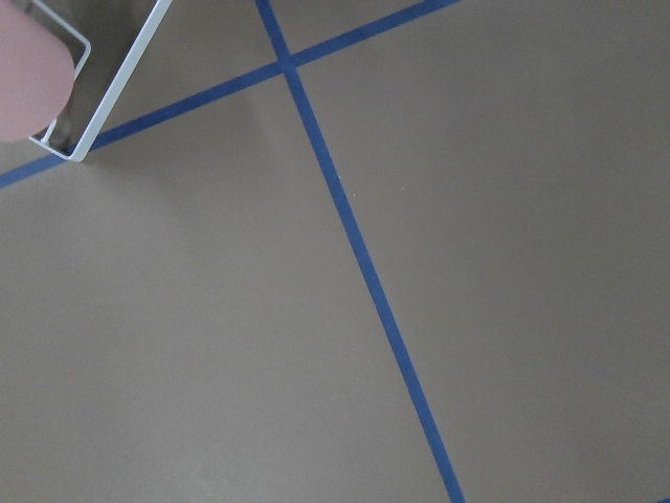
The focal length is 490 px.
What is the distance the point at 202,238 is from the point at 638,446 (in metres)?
0.35

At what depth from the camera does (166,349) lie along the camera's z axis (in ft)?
1.20

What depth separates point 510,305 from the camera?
0.35 metres

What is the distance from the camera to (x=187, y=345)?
365 millimetres

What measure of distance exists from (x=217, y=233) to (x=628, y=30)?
0.33 metres

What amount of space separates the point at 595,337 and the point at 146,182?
34.7 cm

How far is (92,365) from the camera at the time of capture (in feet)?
1.21

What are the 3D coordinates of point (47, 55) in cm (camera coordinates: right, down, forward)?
(-16.5, -11.4, 27.7)

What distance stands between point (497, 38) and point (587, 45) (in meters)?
0.06

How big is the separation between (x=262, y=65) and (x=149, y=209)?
0.438 feet

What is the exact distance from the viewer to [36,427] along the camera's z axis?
14.67 inches

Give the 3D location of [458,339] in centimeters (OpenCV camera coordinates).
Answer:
(9.0, 6.2, 35.7)

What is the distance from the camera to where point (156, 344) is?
0.37 metres

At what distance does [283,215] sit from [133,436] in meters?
0.20

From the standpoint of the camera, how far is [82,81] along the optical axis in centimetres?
35.2

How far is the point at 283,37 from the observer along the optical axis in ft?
1.15

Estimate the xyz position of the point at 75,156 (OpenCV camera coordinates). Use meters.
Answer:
(-0.188, -0.071, 0.353)

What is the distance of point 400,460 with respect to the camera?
1.192 feet
